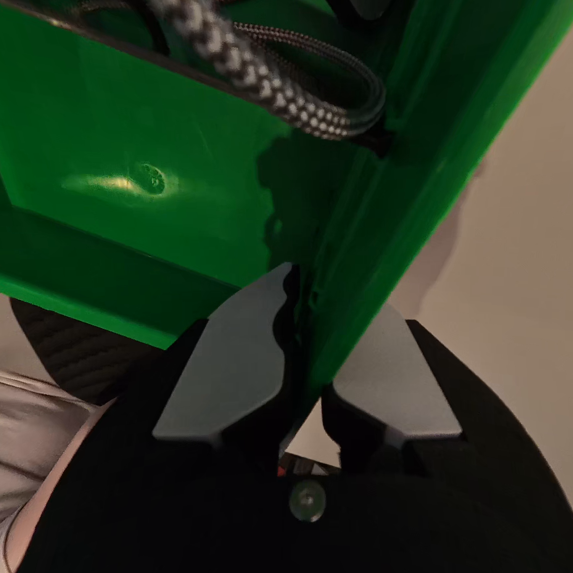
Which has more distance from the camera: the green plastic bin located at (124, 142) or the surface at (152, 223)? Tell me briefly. The surface at (152, 223) lies farther out.
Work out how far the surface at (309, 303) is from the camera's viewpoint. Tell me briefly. I'd say 0.115 m.
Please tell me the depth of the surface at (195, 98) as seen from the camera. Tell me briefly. 0.138 m or so.
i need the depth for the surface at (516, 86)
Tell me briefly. Roughly 0.038 m.
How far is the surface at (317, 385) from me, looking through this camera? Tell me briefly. Somewhere near 0.079 m.
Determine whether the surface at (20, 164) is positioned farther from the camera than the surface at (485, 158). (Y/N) Y.
